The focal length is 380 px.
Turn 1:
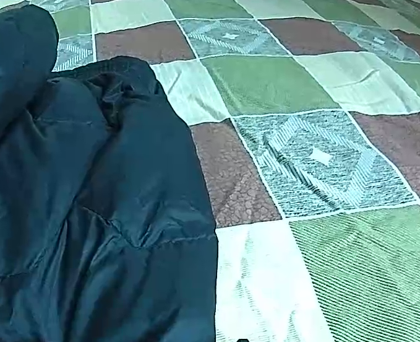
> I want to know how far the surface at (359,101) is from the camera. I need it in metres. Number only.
0.319
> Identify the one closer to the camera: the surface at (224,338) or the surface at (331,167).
surface at (224,338)
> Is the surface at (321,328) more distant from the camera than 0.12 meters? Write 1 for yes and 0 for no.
1
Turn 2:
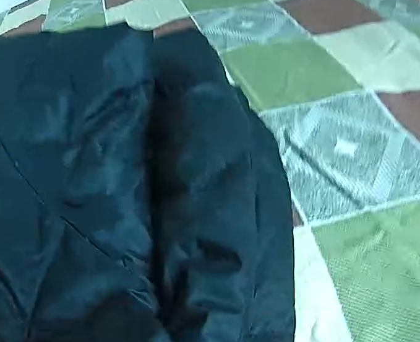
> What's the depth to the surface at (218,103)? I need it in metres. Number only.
0.177
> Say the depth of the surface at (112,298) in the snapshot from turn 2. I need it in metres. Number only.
0.115
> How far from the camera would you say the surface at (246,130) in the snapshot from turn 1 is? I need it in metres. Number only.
0.277
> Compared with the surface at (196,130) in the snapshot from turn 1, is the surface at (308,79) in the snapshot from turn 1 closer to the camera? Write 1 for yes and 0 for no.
0
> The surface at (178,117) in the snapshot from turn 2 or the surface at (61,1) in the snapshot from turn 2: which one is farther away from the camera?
surface at (61,1) in the snapshot from turn 2
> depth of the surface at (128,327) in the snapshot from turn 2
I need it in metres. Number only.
0.106
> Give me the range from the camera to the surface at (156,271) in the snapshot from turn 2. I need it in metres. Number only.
0.127
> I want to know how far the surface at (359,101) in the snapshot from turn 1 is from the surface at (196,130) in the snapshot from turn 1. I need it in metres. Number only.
0.154
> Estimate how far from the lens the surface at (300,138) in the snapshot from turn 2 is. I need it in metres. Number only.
0.252
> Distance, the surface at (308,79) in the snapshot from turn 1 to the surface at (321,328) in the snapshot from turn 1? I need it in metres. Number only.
0.245
